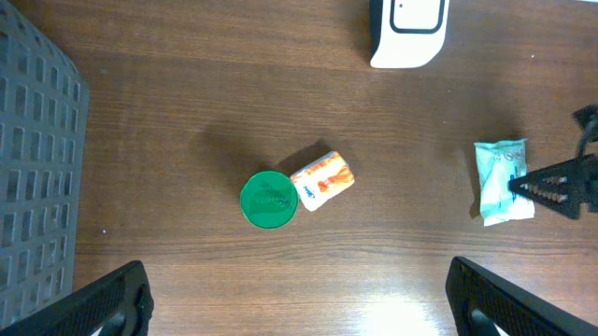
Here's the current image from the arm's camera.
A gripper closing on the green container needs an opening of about 0.063 m.
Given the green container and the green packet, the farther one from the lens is the green packet.
